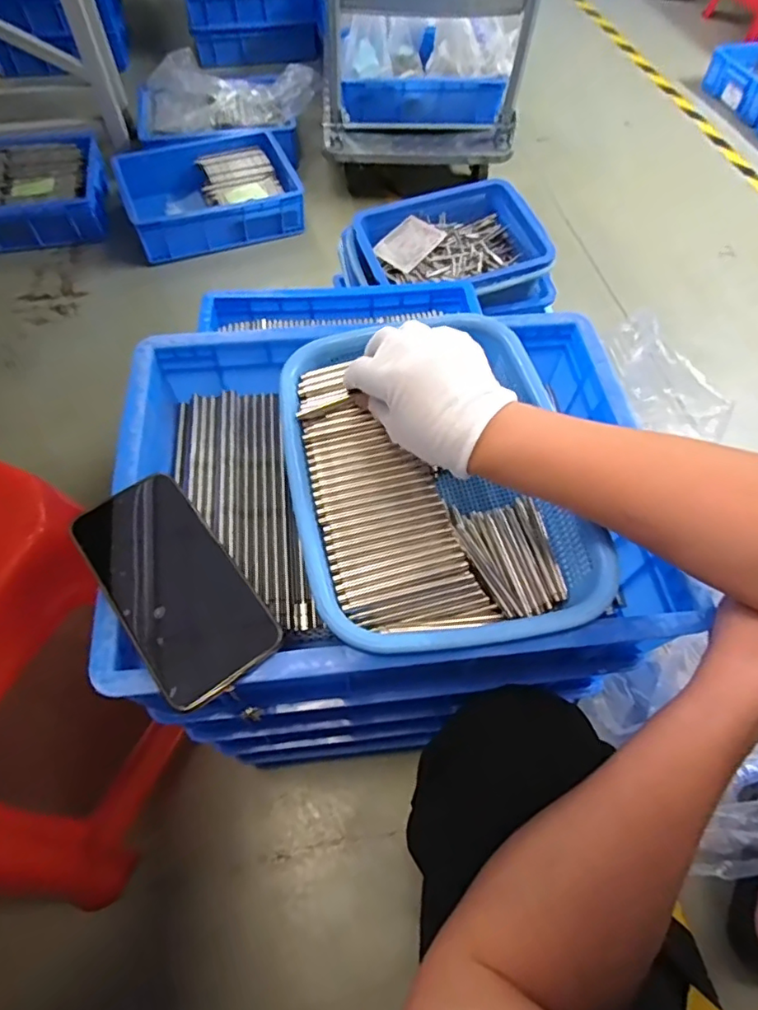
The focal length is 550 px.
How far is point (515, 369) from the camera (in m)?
0.403
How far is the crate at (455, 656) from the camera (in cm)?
44.6
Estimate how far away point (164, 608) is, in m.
0.354
